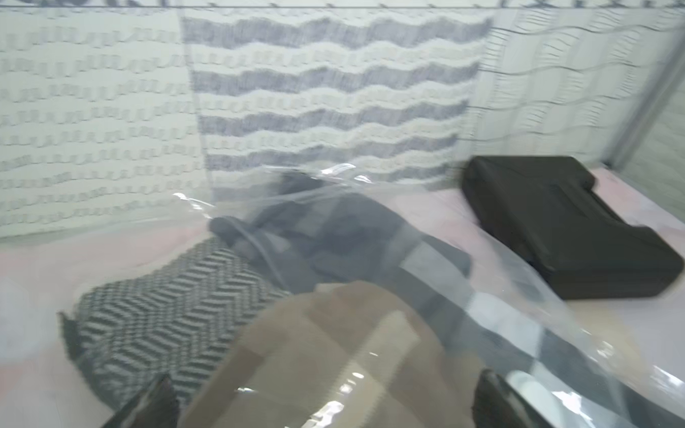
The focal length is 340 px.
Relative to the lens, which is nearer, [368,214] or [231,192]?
[368,214]

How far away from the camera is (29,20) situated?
32.3cm

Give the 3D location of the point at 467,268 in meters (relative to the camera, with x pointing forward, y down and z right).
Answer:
(0.418, 0.060, 0.148)

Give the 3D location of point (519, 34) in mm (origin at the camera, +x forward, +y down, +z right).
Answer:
(499, -245, 255)

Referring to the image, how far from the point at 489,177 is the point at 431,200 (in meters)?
0.10

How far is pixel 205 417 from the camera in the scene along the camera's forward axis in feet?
0.91

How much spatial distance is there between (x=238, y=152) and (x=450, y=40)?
332 mm

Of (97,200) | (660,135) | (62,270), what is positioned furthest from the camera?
(660,135)

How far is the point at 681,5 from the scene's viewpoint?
55.8 cm

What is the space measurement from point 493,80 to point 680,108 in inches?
15.29

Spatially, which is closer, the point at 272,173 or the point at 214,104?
the point at 214,104

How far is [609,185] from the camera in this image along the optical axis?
0.65 meters

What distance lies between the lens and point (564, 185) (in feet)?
1.69

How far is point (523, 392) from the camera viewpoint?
32.1cm

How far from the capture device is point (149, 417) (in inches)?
3.21

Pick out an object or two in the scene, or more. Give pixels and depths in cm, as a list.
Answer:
- herringbone cloth (170, 319): 33.3 cm

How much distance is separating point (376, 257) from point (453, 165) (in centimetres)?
29.2

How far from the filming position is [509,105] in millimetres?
576
